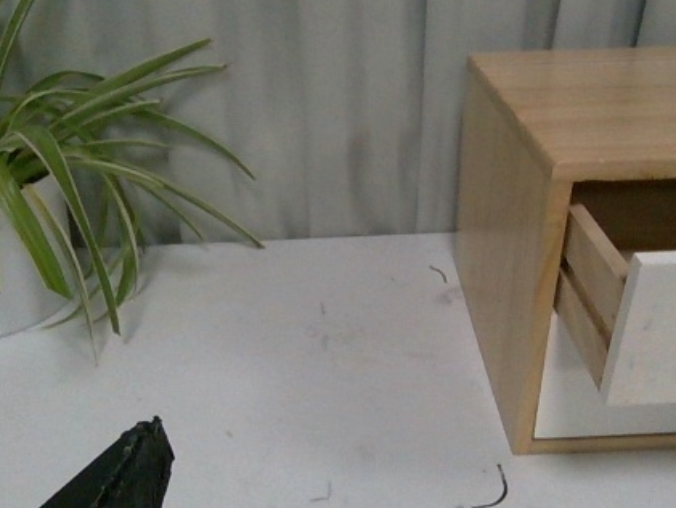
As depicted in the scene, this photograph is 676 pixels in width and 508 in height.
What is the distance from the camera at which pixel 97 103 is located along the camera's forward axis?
1.910ft

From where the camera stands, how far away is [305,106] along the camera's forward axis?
0.626m

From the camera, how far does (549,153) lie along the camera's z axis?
33.3 centimetres

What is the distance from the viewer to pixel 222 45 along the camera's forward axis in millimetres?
596

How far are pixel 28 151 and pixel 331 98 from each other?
0.893 feet

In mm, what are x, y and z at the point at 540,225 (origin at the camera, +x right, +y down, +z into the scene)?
(109, -15, 344)

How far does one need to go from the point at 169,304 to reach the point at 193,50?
0.235 metres

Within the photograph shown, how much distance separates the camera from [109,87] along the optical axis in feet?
1.934

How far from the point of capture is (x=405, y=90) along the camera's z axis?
2.043 ft

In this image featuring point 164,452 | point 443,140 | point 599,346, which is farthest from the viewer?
point 443,140

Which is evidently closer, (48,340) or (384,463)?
(384,463)

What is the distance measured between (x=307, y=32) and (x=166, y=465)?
538 millimetres

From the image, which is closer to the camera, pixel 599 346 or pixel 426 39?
pixel 599 346

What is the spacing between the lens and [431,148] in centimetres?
64.3

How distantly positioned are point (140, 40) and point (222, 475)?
0.395 metres

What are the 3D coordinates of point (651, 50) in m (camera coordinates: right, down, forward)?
(0.261, -0.169, 0.532)

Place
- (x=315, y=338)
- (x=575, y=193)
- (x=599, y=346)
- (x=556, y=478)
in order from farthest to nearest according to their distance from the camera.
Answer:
(x=315, y=338) → (x=556, y=478) → (x=575, y=193) → (x=599, y=346)

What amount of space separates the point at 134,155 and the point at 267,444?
34.1 cm

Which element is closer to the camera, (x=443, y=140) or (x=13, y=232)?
(x=13, y=232)

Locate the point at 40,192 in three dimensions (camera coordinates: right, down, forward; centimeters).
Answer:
(-24.1, -5.0, 52.4)

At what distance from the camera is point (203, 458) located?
0.435 metres

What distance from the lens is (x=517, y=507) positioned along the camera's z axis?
387 millimetres

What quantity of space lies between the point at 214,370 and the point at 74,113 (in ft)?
0.867
